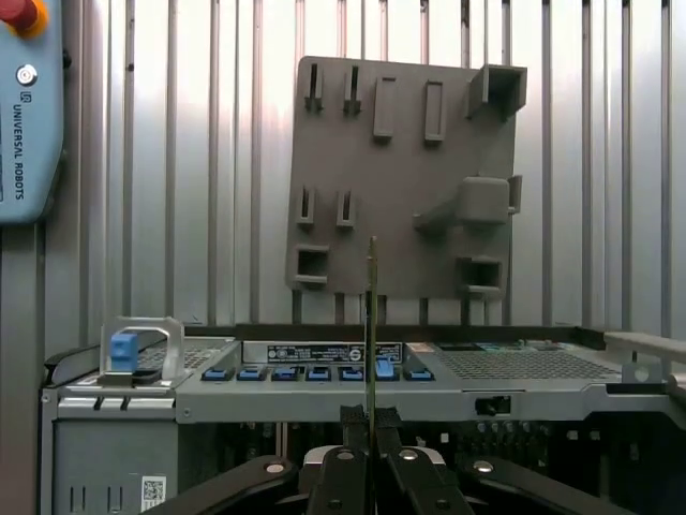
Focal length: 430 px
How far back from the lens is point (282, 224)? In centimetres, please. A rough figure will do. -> About 40 centimetres.
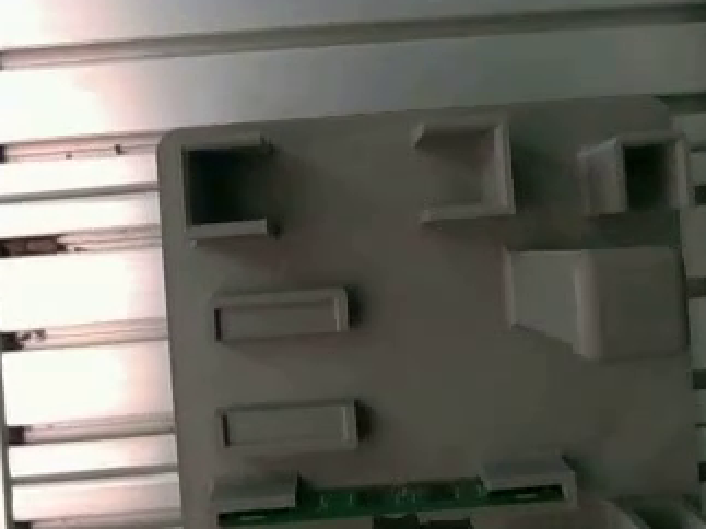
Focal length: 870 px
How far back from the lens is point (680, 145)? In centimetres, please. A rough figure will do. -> About 32 centimetres.
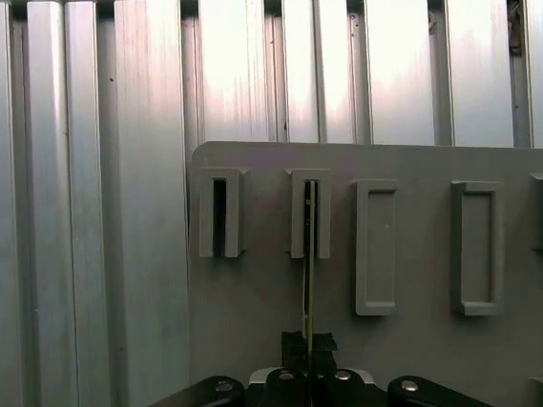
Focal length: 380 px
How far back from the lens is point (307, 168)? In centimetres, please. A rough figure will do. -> About 17 centimetres.
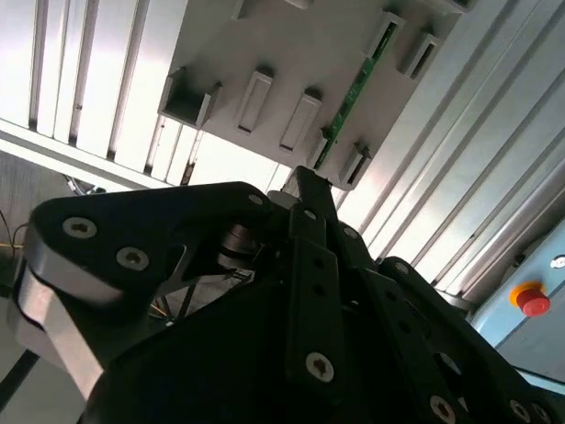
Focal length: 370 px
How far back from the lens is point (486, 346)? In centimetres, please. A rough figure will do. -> About 10 centimetres.
